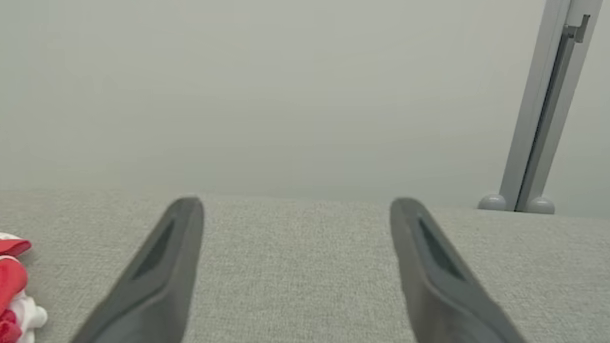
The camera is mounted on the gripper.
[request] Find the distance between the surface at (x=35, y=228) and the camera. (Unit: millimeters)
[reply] 380mm
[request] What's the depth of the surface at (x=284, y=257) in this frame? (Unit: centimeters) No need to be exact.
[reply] 35cm
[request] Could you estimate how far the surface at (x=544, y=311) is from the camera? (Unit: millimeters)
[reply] 296mm
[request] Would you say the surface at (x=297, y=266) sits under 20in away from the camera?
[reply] Yes
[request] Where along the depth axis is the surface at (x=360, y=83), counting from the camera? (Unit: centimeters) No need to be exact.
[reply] 66cm
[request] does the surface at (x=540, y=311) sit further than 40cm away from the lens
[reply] No
